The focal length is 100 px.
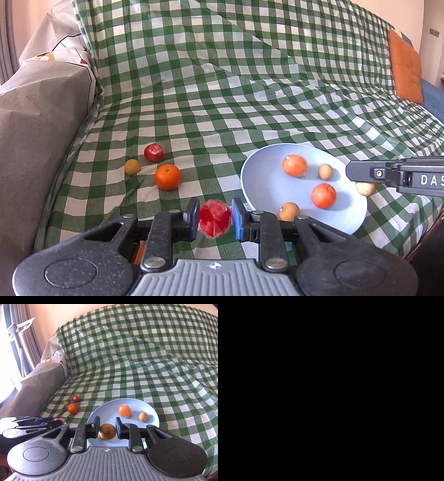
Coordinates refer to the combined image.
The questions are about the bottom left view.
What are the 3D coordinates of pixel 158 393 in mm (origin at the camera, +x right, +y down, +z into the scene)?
(193, -5, 353)

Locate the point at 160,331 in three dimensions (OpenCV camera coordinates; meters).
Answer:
(0.333, -0.402, 0.486)

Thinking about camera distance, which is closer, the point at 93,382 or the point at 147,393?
the point at 147,393

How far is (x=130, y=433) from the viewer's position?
0.08 metres

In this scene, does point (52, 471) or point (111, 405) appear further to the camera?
point (111, 405)

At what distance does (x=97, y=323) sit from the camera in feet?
1.79

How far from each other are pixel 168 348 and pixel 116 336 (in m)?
0.33

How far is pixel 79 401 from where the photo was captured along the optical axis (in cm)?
43.5

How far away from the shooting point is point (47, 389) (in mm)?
464

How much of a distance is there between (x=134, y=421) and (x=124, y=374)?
315 millimetres

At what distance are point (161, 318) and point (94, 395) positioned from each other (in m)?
0.64

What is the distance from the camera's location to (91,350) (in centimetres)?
61.7

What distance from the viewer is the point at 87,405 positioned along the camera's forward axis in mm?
397

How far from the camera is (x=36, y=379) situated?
406 millimetres

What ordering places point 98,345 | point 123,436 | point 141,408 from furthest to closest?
point 98,345 → point 141,408 → point 123,436

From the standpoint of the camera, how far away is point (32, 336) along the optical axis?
0.73 m

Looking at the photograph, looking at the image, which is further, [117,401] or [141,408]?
[117,401]

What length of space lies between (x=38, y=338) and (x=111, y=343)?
87.8cm

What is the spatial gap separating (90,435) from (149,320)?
69.5cm

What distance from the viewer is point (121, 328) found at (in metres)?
0.53

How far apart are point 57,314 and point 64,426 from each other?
41.32 inches

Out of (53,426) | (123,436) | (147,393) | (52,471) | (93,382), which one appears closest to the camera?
(52,471)

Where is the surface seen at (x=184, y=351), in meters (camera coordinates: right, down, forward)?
(0.498, -0.283, 0.473)
